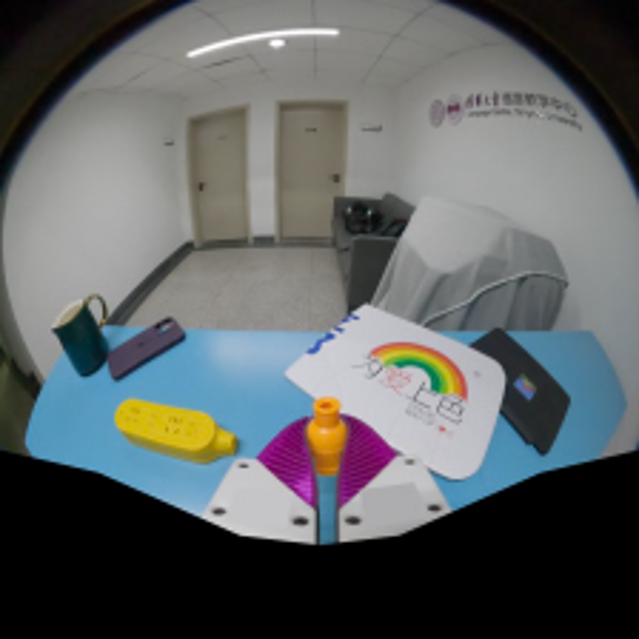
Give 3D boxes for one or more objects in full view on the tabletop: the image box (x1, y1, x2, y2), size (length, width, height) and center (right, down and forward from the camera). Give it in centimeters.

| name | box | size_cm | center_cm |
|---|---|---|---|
| yellow bottle | [114, 399, 237, 462] | [17.1, 5.6, 3.4] | [-17.4, 13.5, 23.2] |

